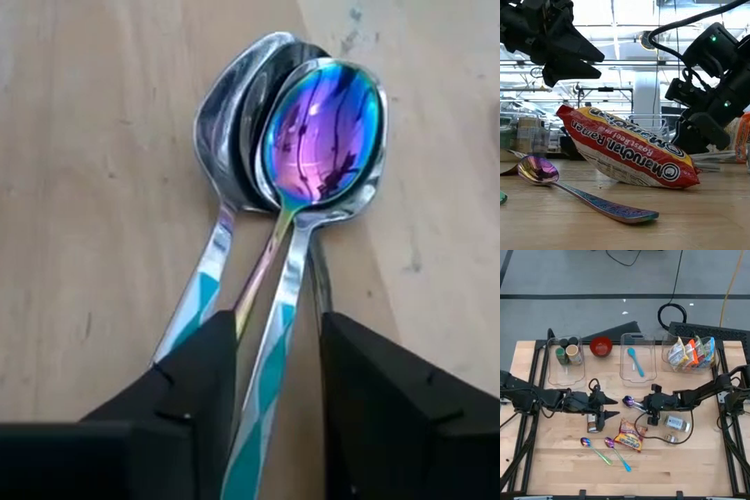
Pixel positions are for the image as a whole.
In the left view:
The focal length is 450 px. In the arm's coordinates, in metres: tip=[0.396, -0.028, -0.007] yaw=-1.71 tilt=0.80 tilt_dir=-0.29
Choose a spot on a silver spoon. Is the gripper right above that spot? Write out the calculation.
Silver spoon: pixel (228, 127)
Going straight down, the gripper lands at: (275, 328)
Error right in the picture ≈ -0.016 m
Error up in the picture ≈ 0.040 m
Picture right, in the arm's axes = (cos(yaw), sin(yaw)) = (cos(-1.71), sin(-1.71)) = (-0.139, -0.990)
Picture up, in the arm's axes = (-sin(yaw), cos(yaw)) = (0.990, -0.139)
Move = error right × picture right + error up × picture up = -0.016 × (-0.139, -0.990) + 0.040 × (0.990, -0.139) = (0.042, 0.010) m
Target = tip + move = (0.396, -0.028) + (0.042, 0.010) = (0.438, -0.018) m
Distance to move = √(0.042² + 0.010²) = 0.043 m
Lined up (within 0.02 m)? 0.043 ≥ 0.02, so no
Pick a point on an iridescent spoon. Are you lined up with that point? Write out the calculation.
Iridescent spoon: pixel (321, 117)
Going straight down, the gripper lands at: (275, 328)
Error right in the picture ≈ 0.006 m
Error up in the picture ≈ 0.044 m
Picture right, in the arm's axes = (cos(yaw), sin(yaw)) = (cos(-1.71), sin(-1.71)) = (-0.139, -0.990)
Picture up, in the arm's axes = (-sin(yaw), cos(yaw)) = (0.990, -0.139)
Move = error right × picture right + error up × picture up = 0.006 × (-0.139, -0.990) + 0.044 × (0.990, -0.139) = (0.043, -0.012) m
Target = tip + move = (0.396, -0.028) + (0.043, -0.012) = (0.439, -0.040) m
Distance to move = √(0.043² + (-0.012)²) = 0.045 m
Lined up (within 0.02 m)? 0.045 ≥ 0.02, so no
